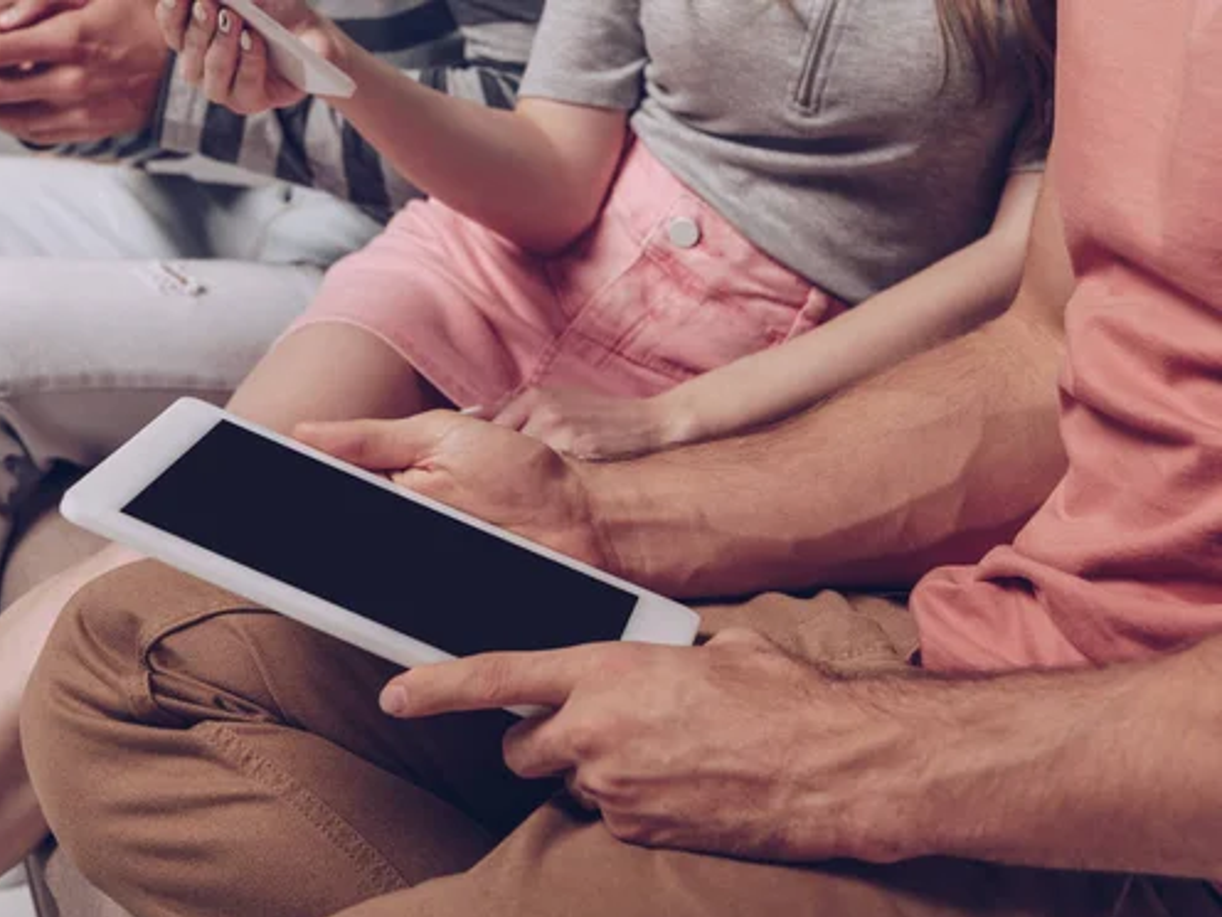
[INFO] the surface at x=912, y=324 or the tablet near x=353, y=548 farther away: the surface at x=912, y=324
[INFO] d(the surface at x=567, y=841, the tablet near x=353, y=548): 0.127 m
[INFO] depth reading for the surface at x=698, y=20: 1.071 m
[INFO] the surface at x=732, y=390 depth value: 1.073 m
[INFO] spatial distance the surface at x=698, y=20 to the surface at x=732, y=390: 0.170 m
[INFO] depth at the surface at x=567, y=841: 0.807 m
